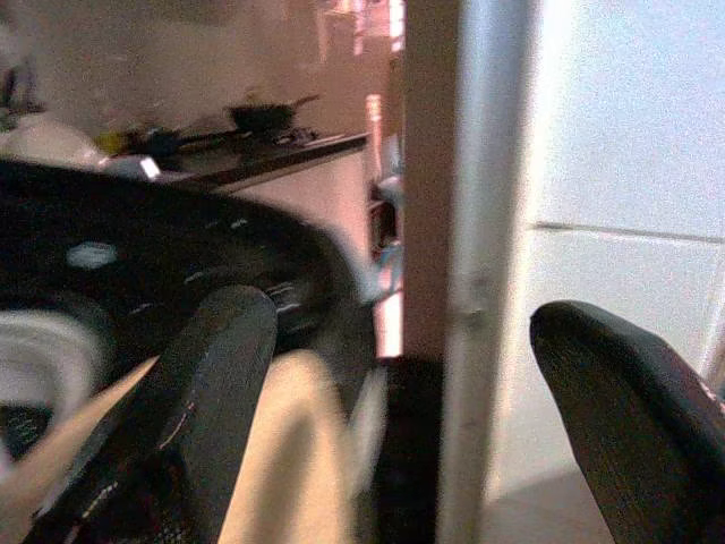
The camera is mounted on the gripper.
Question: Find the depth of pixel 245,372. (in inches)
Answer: 3.3 in

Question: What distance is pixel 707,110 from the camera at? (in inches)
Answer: 10.7 in

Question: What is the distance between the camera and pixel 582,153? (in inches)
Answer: 11.9 in

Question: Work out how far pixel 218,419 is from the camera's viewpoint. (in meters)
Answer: 0.070 m

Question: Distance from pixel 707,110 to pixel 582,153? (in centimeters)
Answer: 6.9 cm

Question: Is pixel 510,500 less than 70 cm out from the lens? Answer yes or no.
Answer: Yes

